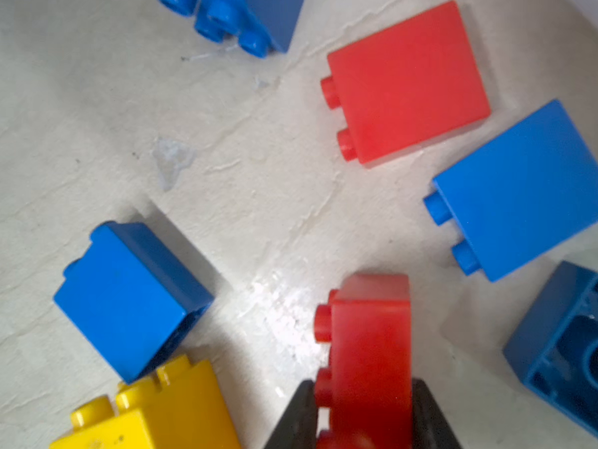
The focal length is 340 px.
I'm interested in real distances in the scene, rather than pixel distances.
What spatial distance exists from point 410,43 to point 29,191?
152 millimetres

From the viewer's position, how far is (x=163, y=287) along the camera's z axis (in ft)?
0.388

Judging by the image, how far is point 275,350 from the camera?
0.408 feet

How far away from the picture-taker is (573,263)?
91 millimetres

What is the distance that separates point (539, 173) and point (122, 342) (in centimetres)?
13.6

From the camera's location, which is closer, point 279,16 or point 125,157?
point 279,16

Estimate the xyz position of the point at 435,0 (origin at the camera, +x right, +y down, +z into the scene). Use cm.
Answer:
(4.4, -6.8, 10.0)

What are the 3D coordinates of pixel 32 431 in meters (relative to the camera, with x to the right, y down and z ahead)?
(-0.102, 0.076, 0.158)

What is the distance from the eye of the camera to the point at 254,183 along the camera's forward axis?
12.4 cm

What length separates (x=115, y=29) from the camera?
138 mm

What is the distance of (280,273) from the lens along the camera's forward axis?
4.82 inches

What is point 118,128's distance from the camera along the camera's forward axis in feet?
0.459

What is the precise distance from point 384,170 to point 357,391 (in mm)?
62

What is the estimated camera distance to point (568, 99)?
0.089 metres

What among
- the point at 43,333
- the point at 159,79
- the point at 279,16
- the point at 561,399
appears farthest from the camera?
the point at 43,333

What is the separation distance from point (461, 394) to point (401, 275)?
4.1 cm

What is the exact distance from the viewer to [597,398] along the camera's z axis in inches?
3.30

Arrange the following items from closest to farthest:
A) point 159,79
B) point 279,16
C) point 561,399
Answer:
point 561,399, point 279,16, point 159,79

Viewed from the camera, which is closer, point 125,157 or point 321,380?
point 321,380

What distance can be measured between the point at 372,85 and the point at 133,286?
96mm

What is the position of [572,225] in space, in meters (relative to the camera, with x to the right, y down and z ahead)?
(0.073, 0.000, 0.078)

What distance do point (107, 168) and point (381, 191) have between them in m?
0.104

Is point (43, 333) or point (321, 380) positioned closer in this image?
point (321, 380)
